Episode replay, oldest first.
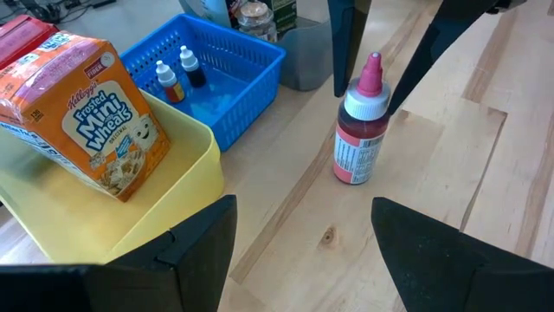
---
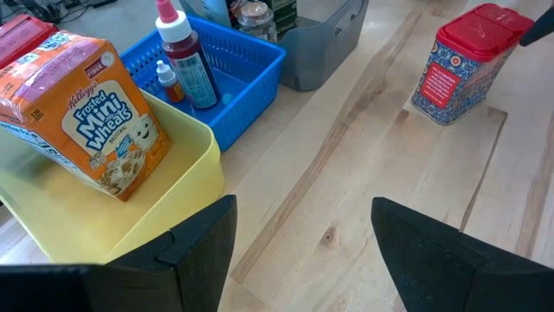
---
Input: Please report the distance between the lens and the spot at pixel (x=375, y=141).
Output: Roughly 26.6 centimetres
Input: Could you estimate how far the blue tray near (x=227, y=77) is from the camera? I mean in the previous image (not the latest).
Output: Roughly 33.5 centimetres
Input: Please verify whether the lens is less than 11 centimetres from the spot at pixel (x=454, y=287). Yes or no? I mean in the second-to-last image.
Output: Yes
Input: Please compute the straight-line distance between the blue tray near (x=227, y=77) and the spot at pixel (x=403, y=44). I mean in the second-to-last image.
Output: Roughly 21.7 centimetres
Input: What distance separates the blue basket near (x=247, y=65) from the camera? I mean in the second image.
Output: Roughly 30.3 centimetres
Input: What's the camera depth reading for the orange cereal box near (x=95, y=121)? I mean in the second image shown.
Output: Roughly 19.9 centimetres
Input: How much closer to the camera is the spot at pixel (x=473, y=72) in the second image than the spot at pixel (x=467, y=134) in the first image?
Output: 4.4 centimetres
